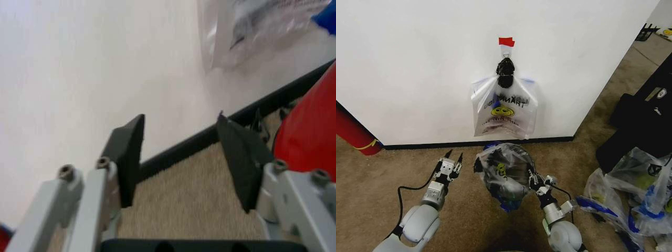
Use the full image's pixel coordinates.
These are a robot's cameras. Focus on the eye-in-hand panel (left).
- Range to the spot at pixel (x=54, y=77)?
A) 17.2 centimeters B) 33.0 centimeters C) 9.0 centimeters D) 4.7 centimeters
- B
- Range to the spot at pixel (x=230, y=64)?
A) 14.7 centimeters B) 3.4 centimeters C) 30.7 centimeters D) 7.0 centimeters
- C
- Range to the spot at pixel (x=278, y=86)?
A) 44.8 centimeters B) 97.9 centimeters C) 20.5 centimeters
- A
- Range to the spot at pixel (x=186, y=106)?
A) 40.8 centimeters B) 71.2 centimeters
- A
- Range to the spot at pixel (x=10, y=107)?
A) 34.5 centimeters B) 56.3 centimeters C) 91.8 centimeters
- A
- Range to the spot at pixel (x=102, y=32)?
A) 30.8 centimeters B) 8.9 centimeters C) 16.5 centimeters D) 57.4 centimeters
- A
